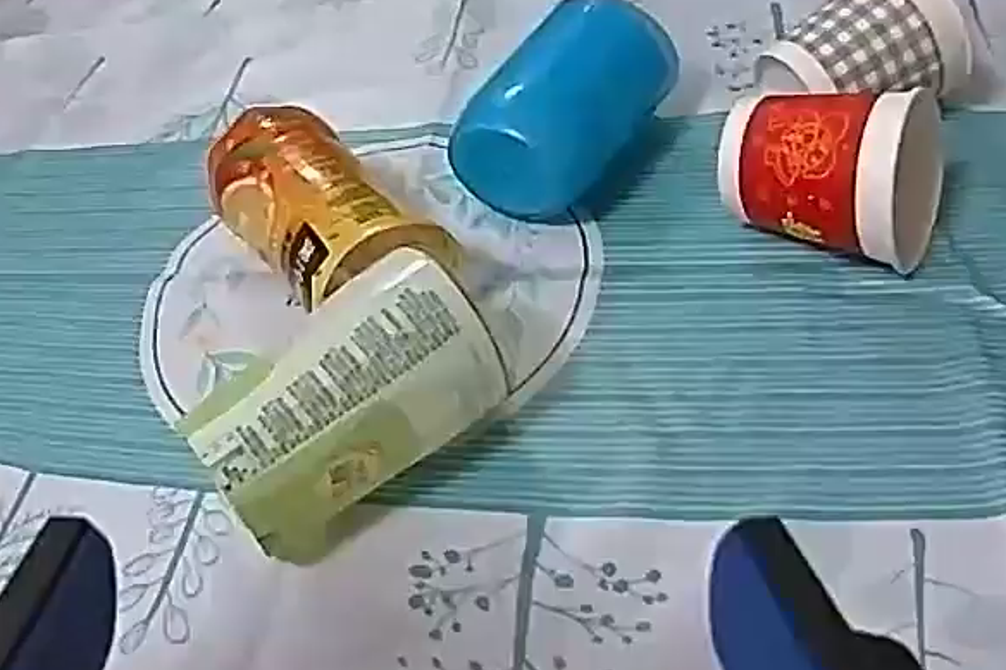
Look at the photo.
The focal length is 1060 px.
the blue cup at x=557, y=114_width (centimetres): 6.4
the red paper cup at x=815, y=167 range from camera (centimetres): 36.8
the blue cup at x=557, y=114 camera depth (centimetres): 42.8
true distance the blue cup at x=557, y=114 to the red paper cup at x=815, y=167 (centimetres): 11.0
